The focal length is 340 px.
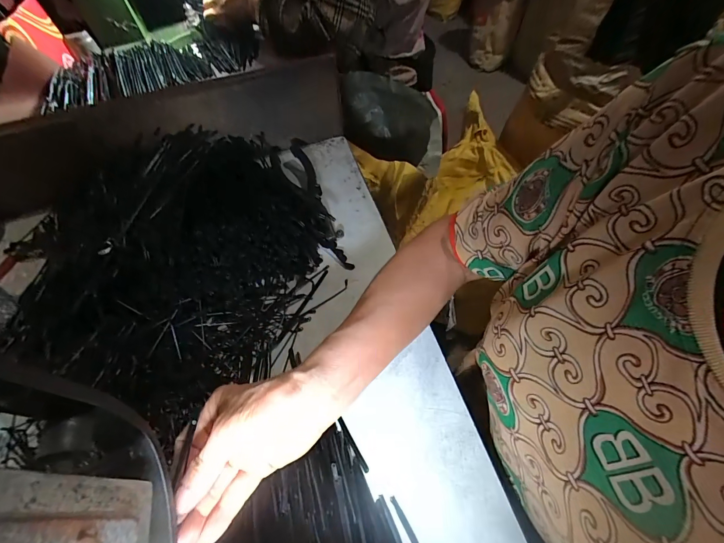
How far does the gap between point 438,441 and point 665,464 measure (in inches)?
6.38

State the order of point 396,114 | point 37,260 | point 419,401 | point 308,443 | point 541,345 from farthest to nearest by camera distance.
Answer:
point 396,114 → point 37,260 → point 419,401 → point 308,443 → point 541,345

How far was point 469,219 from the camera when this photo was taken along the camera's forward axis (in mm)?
309

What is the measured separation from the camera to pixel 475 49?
6.423ft

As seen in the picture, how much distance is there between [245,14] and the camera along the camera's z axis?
72.6 centimetres

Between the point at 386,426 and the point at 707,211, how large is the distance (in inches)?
10.31

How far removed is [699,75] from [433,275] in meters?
0.202

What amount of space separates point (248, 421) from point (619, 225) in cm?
25.7

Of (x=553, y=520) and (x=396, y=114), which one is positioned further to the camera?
(x=396, y=114)

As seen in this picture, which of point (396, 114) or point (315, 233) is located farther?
point (396, 114)

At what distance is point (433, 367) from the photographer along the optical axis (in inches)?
13.15

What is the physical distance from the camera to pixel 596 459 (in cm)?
19.8

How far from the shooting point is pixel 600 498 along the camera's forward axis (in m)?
0.196

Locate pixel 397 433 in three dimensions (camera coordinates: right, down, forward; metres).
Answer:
(0.031, 0.143, 0.302)

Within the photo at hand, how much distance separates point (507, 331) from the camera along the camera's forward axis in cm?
25.0

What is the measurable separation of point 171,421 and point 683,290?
1.247 feet

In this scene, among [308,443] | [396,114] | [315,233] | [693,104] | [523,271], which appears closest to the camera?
[693,104]

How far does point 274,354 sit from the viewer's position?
13.83 inches

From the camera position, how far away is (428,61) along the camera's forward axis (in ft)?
2.872

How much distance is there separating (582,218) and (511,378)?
119 millimetres

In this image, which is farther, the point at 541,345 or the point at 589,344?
the point at 541,345

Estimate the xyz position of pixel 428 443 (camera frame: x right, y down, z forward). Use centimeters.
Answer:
(5.7, 14.9, 29.7)

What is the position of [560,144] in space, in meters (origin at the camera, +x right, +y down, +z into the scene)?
(0.144, -0.092, 0.249)
